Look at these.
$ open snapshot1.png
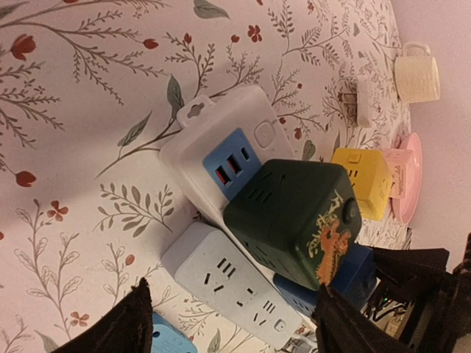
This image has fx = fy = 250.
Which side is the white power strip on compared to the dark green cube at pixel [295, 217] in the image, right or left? Left.
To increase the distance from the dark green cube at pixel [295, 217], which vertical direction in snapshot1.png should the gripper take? Down.
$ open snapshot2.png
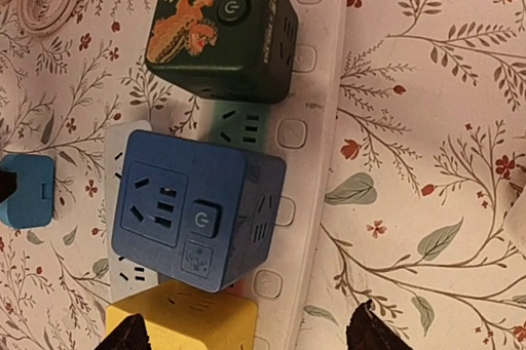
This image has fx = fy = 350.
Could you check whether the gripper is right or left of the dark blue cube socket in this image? Right.
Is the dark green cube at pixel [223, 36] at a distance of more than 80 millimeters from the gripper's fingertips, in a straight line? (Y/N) Y.
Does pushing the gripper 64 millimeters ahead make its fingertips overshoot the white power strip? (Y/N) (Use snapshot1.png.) Y.
